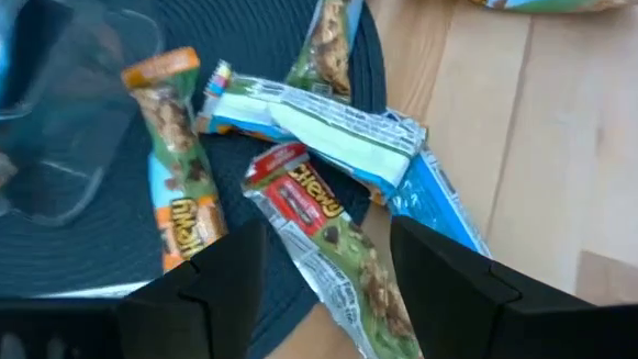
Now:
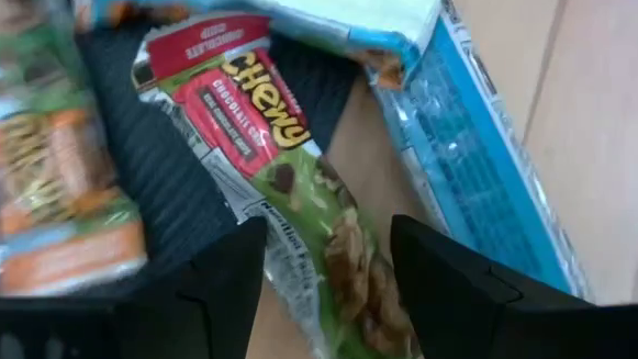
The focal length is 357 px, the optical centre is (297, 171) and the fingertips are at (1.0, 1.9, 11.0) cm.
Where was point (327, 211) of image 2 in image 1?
[359, 252]
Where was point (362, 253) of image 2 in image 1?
[382, 275]
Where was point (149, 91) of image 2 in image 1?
[249, 190]
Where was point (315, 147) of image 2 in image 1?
[347, 216]
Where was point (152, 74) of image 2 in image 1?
[251, 180]
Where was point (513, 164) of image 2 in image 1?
[467, 234]
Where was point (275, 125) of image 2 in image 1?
[323, 204]
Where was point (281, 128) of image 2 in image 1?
[326, 206]
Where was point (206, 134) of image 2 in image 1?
[284, 212]
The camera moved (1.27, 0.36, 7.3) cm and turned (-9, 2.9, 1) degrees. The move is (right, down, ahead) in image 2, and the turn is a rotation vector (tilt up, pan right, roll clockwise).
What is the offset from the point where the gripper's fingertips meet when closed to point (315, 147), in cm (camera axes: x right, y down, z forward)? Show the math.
Same point in image 1: (347, 216)
Lens distortion: small, but there's too little parallax to triangulate reliably
Depth ≈ 9.8 cm
Right of the camera = (x - centre x) * depth / focal length = (315 - 297) * 9.8 / 357 = 0.5 cm
Down from the camera = (y - centre y) * depth / focal length = (147 - 171) * 9.8 / 357 = -0.7 cm
Offset = (right, down, depth) - fingertips = (0.5, -0.7, 9.8) - (1.0, 1.9, 11.0) = (-0.5, -2.6, -1.2) cm
Between the fingers? no
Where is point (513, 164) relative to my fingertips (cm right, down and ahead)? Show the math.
Same point in image 1: (467, 234)
Lens distortion: small
Without the rotation = (467, 234) rotated by (9, -2.9, -1) degrees = (444, 174)
Disparity in x = 444 - 513 = -69 px
Pixels from centre = 444 - 297 = 147 px
Depth = (focal length * move right - pixels from centre * move ahead) / disparity = (357 * 1.27 - 147 * 7.3) / (-69) = (453.39 - 1073.1) / (-69) = -619.71 / (-69) = 9.0 cm
Right of the camera = (x - centre x) * depth / focal length = (513 - 297) * 9.0 / 357 = 5.4 cm
Down from the camera = (y - centre y) * depth / focal length = (164 - 171) * 9.0 / 357 = -0.2 cm
Offset = (right, down, depth) - fingertips = (5.4, -0.2, 9.0) - (1.0, 1.9, 11.0) = (4.4, -2.1, -2.0) cm
Between the fingers? no
